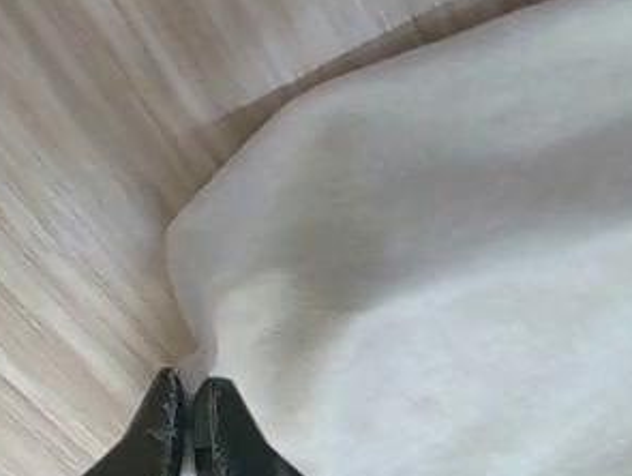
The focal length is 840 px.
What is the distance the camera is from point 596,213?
167 millimetres

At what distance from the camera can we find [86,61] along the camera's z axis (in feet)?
0.45

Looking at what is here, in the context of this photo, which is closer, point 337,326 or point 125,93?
point 125,93

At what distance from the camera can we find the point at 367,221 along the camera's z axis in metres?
0.16

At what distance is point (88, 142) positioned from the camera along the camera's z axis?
0.476 ft

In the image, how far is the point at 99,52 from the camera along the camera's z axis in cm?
13.6

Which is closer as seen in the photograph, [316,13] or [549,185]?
[316,13]

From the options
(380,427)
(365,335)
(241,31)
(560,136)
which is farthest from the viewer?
(380,427)

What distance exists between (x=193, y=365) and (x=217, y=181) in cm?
4.5

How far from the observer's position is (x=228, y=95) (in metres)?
0.14

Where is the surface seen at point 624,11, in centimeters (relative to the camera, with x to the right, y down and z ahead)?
(4.9, -3.6, 14.3)

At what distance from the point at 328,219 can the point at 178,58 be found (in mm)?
43

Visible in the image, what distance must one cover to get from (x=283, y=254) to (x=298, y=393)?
39 mm

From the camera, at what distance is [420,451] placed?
211 mm

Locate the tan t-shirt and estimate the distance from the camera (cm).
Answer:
(536,243), 16.9 cm

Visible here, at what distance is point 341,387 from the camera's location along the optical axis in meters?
0.19

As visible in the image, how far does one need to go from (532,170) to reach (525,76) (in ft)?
0.07

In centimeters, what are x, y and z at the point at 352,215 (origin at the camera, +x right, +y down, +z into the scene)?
(0.7, -0.4, 16.3)
